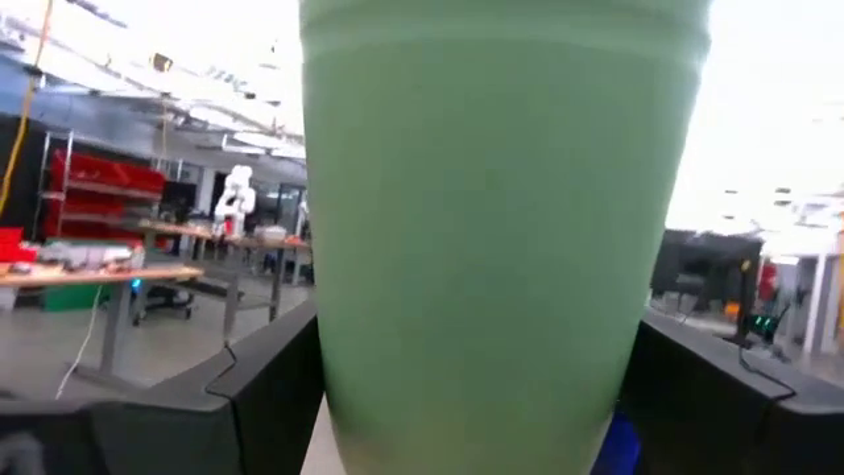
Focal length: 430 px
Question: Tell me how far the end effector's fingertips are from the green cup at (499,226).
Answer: 5.4 cm

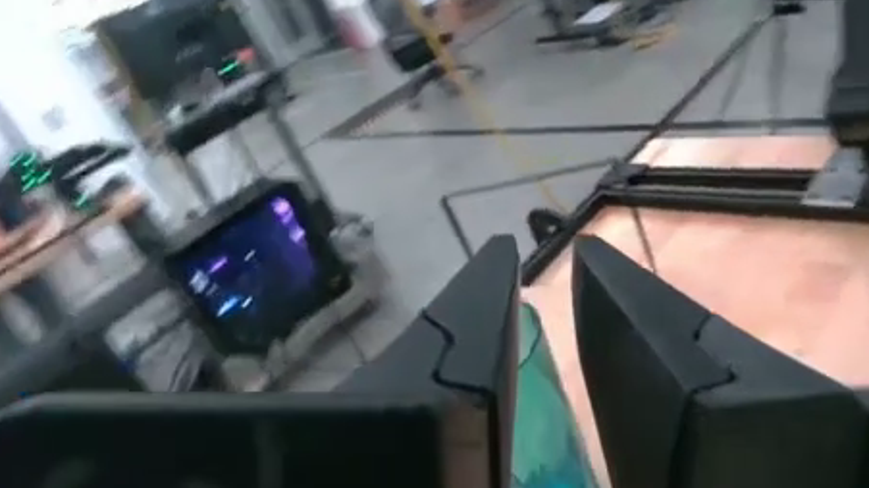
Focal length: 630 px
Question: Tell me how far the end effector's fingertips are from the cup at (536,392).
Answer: 30.6 cm

